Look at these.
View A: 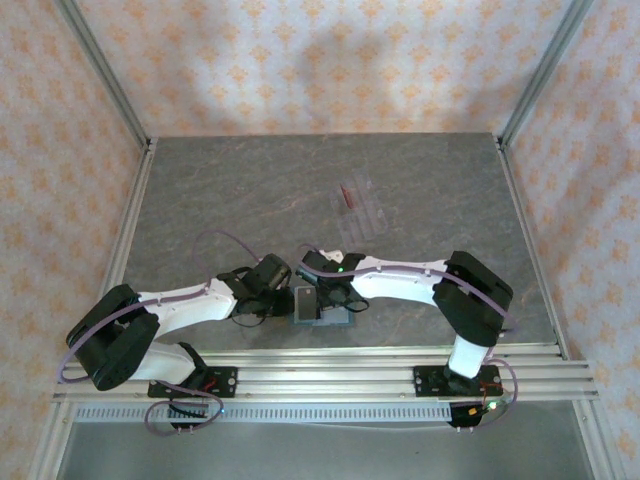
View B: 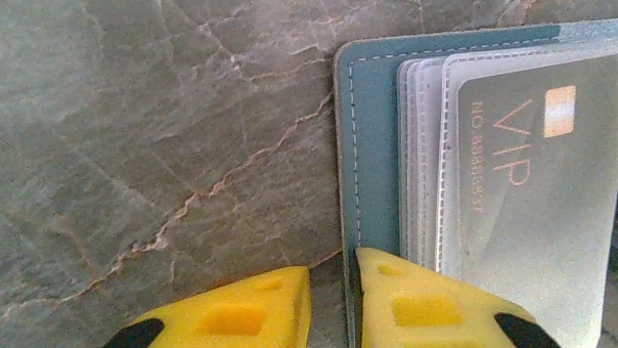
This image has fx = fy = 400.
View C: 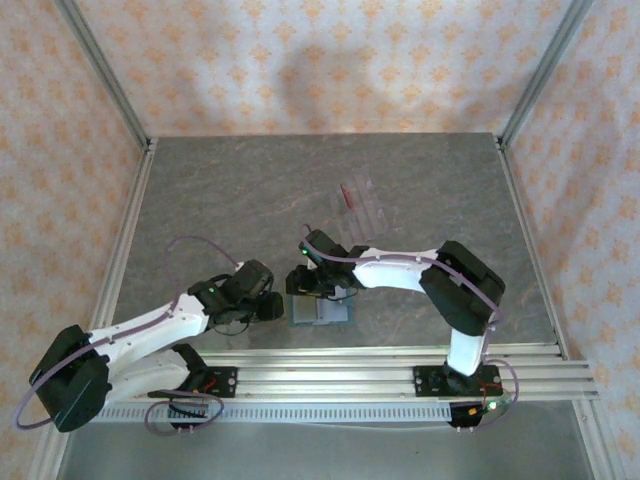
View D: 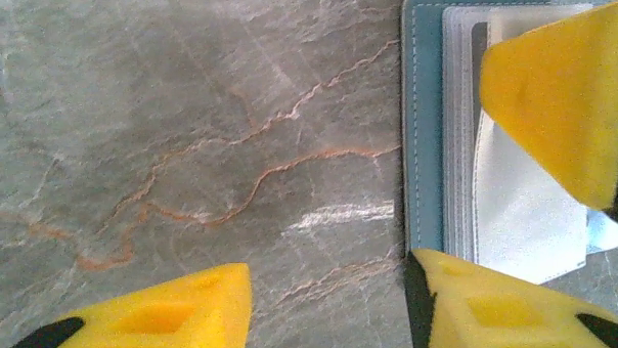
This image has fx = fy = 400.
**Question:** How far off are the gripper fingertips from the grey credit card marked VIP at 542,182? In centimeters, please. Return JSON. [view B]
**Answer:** {"estimate_cm": 5.7}

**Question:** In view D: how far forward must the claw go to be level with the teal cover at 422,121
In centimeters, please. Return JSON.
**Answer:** {"estimate_cm": 5.2}

